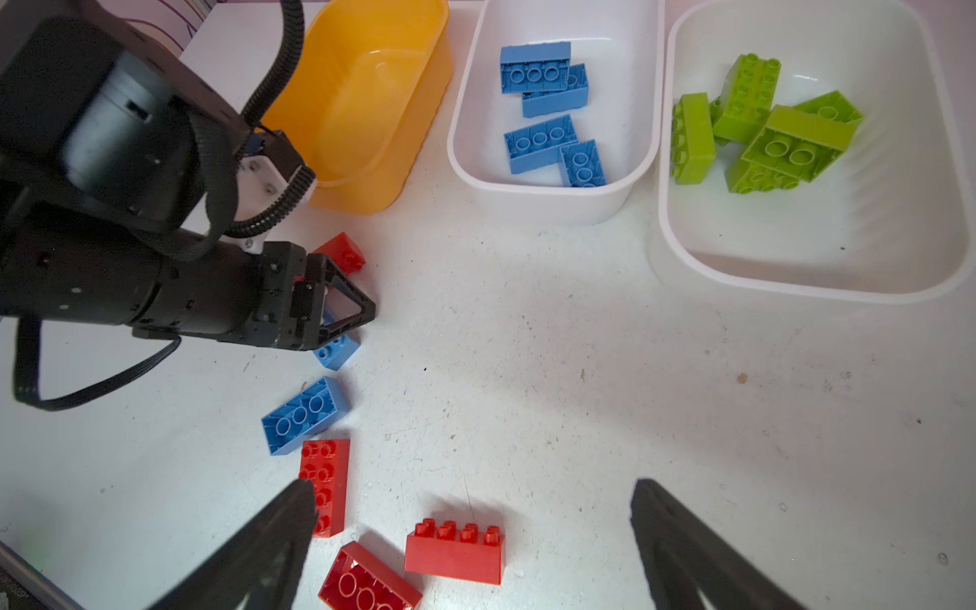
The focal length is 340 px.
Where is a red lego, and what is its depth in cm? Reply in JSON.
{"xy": [469, 557], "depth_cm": 21.7}
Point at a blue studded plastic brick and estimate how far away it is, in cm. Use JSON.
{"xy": [534, 64], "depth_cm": 31.6}
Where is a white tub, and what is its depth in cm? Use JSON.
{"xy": [615, 30], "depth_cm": 35.7}
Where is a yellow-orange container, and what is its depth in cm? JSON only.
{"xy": [354, 111], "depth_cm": 41.6}
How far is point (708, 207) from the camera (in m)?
0.29
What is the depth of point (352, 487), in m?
0.28
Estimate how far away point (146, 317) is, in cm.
17.8
